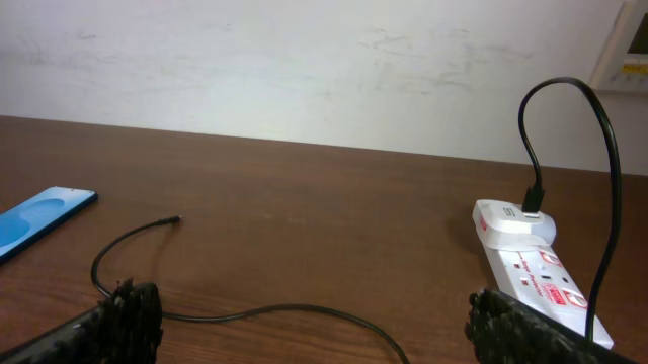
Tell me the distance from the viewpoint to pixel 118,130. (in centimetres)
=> 66cm, roughly.
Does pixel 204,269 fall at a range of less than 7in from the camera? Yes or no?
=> No
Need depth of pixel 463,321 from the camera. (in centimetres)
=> The camera is 29cm from pixel 463,321.
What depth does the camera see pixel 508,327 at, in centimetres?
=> About 8cm.
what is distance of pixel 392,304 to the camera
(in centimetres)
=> I'd estimate 31cm.
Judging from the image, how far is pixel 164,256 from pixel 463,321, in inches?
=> Around 12in.
